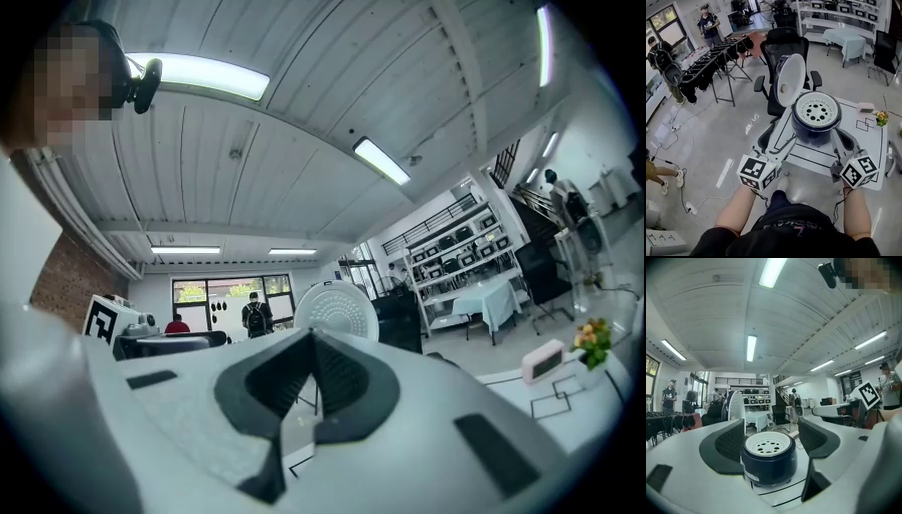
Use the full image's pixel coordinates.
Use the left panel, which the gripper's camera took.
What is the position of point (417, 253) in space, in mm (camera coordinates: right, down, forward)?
(2104, -53, 2726)

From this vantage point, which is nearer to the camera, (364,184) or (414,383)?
(414,383)

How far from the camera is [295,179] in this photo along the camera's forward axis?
6.488 feet

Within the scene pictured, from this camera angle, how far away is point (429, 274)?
2518 mm

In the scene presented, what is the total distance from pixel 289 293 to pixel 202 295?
2.588 meters

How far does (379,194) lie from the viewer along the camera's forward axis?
2.634m

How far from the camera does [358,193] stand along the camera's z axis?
2523 millimetres

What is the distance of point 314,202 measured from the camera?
2530 millimetres

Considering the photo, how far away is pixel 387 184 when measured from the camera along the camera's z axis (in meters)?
2.199

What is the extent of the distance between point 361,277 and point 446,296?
3344 millimetres

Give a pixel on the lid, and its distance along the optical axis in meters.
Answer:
(339,310), 0.424 meters

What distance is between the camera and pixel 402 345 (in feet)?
2.972

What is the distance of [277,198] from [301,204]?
1.463ft

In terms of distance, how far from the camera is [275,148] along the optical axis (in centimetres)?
146.9

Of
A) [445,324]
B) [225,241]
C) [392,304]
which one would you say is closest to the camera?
[392,304]

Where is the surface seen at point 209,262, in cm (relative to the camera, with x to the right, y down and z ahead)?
(-276.8, 17.3, 362.3)

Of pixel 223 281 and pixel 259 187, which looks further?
pixel 223 281

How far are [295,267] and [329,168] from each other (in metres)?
3.573
